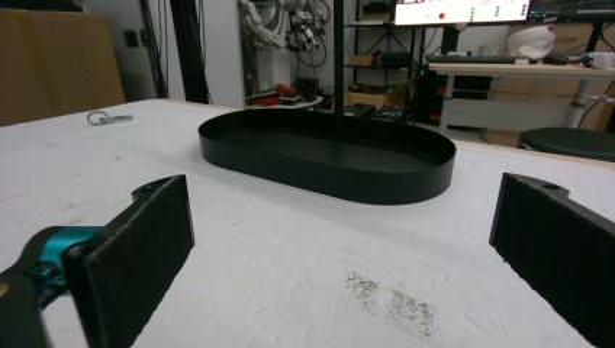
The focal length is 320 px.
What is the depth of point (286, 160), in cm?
29.1
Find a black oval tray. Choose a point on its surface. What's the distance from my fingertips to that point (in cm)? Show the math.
Where the fingertips would meet: pixel (332, 191), depth ≈ 11.2 cm
Black oval tray: pixel (383, 176), depth ≈ 25.5 cm
Ahead = object depth - fingertip depth = 25.5 - 11.2 = 14.3 cm
Right of the fingertips ≈ 5.3 cm
Down from the fingertips ≈ -0.4 cm
Distance = sqrt(ahead^2 + right^2 + down^2) = sqrt(14.3^2 + 5.3^2 + (-0.4)^2) = 15.3 cm
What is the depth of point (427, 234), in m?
0.228
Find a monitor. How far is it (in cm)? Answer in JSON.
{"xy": [488, 15], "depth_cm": 144.9}
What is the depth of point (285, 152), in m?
0.383
